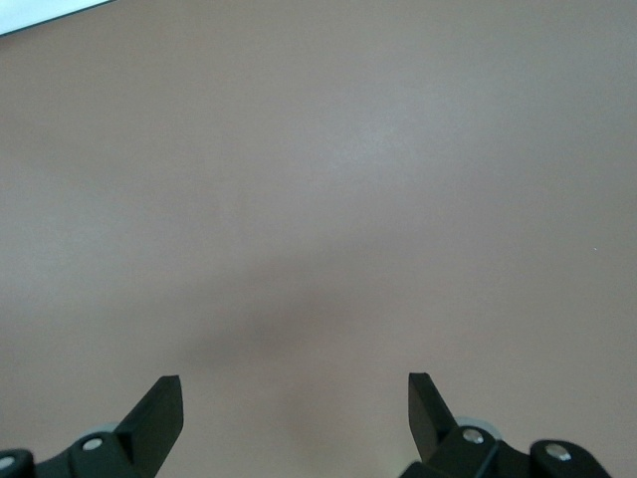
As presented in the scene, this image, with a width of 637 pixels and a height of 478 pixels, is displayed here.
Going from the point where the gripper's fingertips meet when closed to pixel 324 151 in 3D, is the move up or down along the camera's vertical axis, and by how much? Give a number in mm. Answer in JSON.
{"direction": "up", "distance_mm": 202}

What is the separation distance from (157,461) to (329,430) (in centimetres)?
61.1

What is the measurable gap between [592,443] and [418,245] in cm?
45.4

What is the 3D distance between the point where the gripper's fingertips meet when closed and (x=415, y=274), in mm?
500

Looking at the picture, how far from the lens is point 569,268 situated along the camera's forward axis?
0.619 metres

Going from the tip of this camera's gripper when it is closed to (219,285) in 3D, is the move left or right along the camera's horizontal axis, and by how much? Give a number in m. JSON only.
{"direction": "left", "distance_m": 0.161}

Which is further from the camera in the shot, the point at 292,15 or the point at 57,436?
the point at 57,436

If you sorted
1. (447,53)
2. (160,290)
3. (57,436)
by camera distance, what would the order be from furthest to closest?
(57,436)
(160,290)
(447,53)

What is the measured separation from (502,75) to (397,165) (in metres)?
0.207

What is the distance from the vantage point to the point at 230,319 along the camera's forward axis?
2.165ft

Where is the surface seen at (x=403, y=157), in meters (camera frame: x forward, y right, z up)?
(0.616, 0.132, 0.132)

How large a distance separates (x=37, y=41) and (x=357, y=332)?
2.303ft

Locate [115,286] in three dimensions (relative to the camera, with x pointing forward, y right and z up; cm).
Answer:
(66.2, -35.4, -7.9)

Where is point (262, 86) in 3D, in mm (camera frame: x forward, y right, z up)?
(606, -93, 244)

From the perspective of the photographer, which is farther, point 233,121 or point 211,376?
point 211,376

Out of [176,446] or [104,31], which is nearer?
[104,31]

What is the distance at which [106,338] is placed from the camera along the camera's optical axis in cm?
67.4

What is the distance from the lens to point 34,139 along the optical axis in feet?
2.082

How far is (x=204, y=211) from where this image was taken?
2.094 feet

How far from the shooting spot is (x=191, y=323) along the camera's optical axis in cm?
66.4

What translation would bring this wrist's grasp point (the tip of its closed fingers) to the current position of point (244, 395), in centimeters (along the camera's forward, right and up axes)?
(51.2, -12.4, -21.3)

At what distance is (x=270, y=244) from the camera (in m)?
0.642

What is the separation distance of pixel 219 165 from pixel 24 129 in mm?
332

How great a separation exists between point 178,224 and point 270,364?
0.938 feet

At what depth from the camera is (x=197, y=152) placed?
625 millimetres

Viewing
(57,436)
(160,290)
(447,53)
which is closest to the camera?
(447,53)

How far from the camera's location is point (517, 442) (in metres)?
0.652
